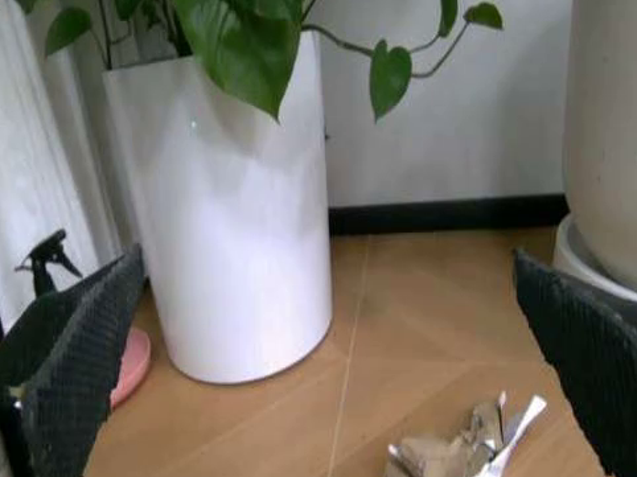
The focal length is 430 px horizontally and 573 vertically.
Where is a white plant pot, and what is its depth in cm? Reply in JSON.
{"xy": [225, 181], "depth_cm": 63.8}
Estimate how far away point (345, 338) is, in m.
0.816
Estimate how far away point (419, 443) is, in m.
0.536
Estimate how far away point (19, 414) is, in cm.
7.0
